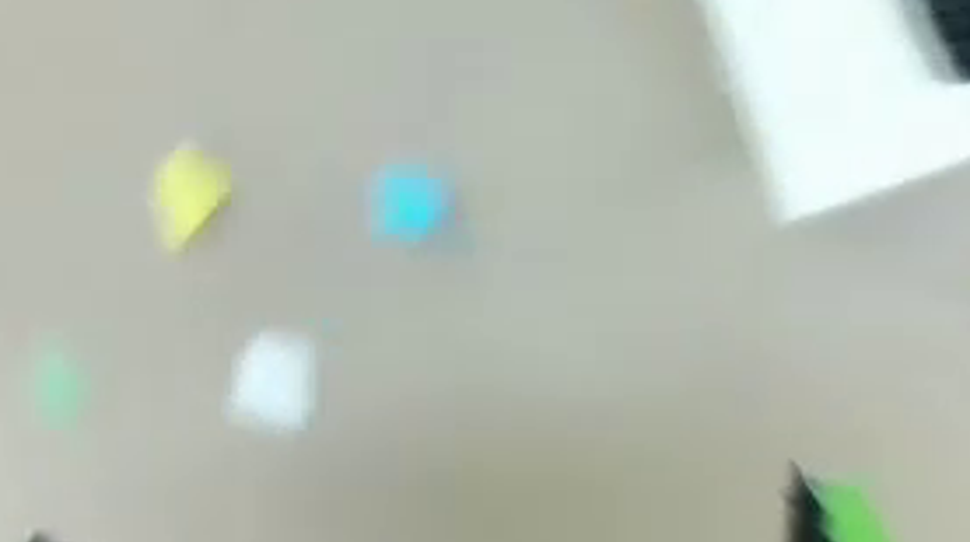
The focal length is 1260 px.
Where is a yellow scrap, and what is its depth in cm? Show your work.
Location: (187, 194)
Opposite edges: (155, 225), (219, 161)
Apparent size = sqrt((219 - 155)**2 + (225 - 161)**2) = 91 px
Actual size ~ 2.7 cm
Distance from the camera = focal length * actual size / apparent size = 1260 * 2.7 / 91 = 37.4 cm
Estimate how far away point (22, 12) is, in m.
0.379
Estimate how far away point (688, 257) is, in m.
0.323
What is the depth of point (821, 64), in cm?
28.8
